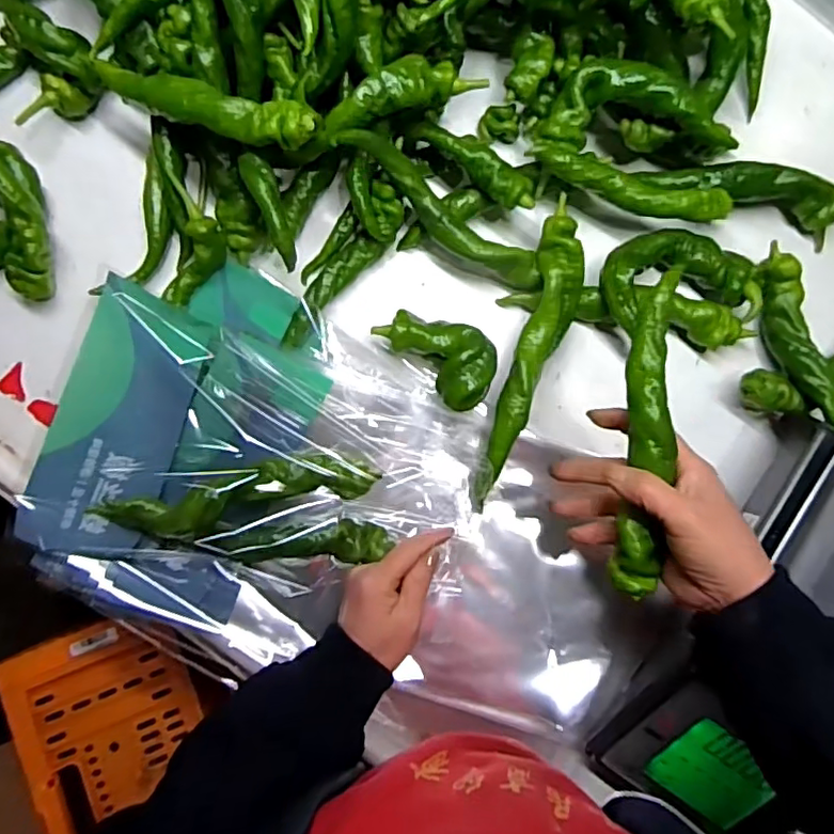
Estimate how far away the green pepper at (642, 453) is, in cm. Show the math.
Edges: (663, 273), (636, 598)
Actual size: about 21.9 cm
Size in pixels = sqrt((663 - 636)^2 + (598 - 273)^2) = 326 px
Focal length: about 610 px
Distance = focal length * actual size / size in pixels = 610 * 21.9 / 326 = 41.0 cm
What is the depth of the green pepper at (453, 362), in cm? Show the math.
Edges: (398, 310), (486, 396)
Actual size: about 11.1 cm
Size in pixels = sqrt((486 - 398)^2 + (396 - 310)^2) = 123 px
Distance = focal length * actual size / size in pixels = 610 * 11.1 / 123 = 55.0 cm
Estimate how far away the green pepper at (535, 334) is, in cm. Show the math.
Edges: (565, 198), (479, 511)
Actual size: about 28.3 cm
Size in pixels = sqrt((565 - 479)^2 + (511 - 198)^2) = 325 px
Distance = focal length * actual size / size in pixels = 610 * 28.3 / 325 = 53.1 cm
